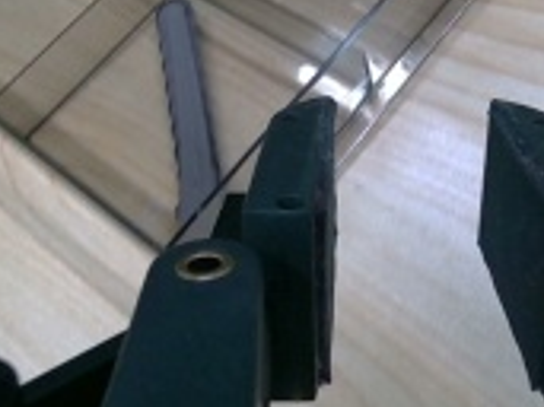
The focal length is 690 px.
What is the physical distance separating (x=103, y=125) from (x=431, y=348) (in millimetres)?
106

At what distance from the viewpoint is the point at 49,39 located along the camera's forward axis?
21.2 cm

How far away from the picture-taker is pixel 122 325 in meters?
0.169

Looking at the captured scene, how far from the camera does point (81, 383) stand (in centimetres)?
6.7

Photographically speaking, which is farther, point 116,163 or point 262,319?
point 116,163

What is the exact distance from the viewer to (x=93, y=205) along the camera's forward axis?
18.5cm

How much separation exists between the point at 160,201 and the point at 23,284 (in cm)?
3.8

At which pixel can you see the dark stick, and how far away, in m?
(189, 93), 0.185 m

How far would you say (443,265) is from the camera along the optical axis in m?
0.157

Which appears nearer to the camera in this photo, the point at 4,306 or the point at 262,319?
the point at 262,319

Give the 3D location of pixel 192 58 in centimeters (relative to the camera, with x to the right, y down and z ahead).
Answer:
(-2.1, -4.0, 19.0)

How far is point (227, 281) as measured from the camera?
6.9 centimetres

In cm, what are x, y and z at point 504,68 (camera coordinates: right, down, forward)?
(6.1, -3.5, 17.4)

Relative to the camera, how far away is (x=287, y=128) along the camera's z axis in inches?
3.60

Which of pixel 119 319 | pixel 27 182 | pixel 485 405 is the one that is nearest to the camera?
pixel 485 405

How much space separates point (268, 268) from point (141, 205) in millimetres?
111

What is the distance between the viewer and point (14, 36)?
0.216m
